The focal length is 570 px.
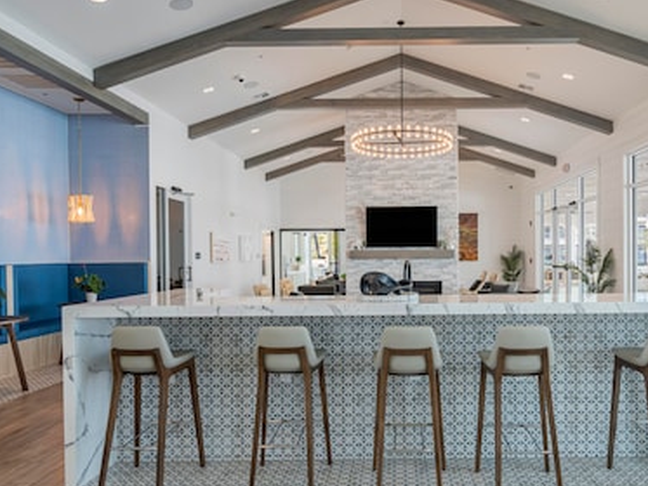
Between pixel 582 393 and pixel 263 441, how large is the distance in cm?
202

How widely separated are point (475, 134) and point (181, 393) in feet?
30.7

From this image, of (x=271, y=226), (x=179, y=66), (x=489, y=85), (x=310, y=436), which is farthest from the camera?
(x=271, y=226)

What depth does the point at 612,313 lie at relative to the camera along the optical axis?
120 inches

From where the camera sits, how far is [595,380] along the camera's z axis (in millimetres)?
3396

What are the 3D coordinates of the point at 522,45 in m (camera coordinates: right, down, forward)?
(2.45, -2.44, 6.83)

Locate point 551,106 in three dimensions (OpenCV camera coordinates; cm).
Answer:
(354, -212, 851)

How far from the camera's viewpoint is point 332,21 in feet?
23.4

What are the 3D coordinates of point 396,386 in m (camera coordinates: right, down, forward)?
(0.47, 0.91, 3.58)

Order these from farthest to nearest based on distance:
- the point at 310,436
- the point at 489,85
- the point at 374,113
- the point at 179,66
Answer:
the point at 374,113 > the point at 489,85 > the point at 179,66 > the point at 310,436

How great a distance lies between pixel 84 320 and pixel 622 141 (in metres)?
7.92

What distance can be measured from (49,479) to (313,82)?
676 cm

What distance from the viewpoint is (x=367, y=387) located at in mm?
3580

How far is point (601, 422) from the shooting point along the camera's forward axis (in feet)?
11.2

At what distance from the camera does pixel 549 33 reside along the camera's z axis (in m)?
5.87

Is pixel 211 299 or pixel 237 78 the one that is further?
pixel 237 78

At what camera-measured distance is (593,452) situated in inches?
134

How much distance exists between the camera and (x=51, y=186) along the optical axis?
7443 millimetres

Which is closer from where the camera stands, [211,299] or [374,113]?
[211,299]

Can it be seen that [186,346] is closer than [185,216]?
Yes

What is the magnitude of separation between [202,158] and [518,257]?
830 cm

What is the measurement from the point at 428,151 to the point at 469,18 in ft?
5.96

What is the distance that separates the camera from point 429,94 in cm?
1009
